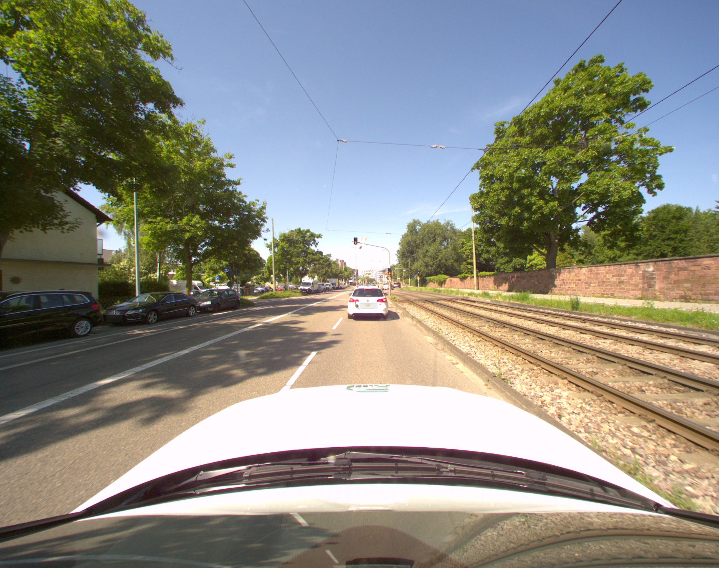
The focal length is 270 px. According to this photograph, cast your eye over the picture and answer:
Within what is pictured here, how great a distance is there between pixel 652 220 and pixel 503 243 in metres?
60.9

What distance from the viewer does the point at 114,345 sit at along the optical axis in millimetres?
7385

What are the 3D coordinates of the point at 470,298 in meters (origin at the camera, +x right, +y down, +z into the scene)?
(8.89, 1.28, 22.48)

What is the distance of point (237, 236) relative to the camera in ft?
64.1

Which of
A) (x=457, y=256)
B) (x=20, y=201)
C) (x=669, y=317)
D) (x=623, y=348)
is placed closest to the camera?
(x=623, y=348)

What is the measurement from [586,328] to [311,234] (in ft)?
148

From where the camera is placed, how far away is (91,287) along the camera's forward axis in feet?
61.4

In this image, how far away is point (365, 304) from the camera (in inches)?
429

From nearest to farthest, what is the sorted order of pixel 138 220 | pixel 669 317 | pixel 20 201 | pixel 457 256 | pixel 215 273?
1. pixel 669 317
2. pixel 20 201
3. pixel 138 220
4. pixel 215 273
5. pixel 457 256

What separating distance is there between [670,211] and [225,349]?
3279 inches

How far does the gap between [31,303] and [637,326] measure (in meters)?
18.5

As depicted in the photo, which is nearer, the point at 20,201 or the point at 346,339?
the point at 346,339

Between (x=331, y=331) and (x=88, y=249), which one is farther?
(x=88, y=249)

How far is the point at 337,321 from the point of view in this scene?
10887mm

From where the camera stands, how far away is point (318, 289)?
168ft

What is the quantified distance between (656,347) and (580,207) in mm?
19518

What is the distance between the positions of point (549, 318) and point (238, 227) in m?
20.2

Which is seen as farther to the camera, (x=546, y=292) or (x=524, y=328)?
(x=546, y=292)

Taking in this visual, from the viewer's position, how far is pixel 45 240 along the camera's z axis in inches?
645

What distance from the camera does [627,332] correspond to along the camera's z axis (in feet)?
25.1

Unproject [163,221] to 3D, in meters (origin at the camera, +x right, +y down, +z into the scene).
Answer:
(-11.89, -3.54, 15.89)

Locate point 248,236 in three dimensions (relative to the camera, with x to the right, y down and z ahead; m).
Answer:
(-9.09, -3.59, 21.14)

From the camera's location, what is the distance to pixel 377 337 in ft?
24.4
